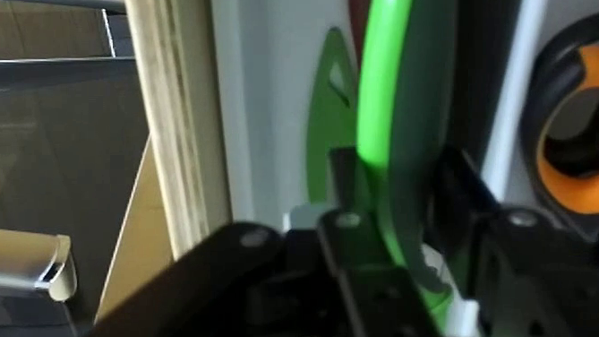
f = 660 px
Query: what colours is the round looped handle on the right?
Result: orange and black
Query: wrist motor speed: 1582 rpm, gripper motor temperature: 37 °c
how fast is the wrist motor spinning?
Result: 1582 rpm
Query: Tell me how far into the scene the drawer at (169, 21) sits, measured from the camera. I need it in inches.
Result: 6 in.
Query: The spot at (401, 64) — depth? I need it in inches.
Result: 6 in.
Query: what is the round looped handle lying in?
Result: an open drawer with a wooden side
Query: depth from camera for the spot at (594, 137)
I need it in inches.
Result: 9 in.
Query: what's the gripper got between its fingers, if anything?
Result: it looks to be holding a long, curved bright green item.
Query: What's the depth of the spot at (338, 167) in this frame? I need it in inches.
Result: 6 in.
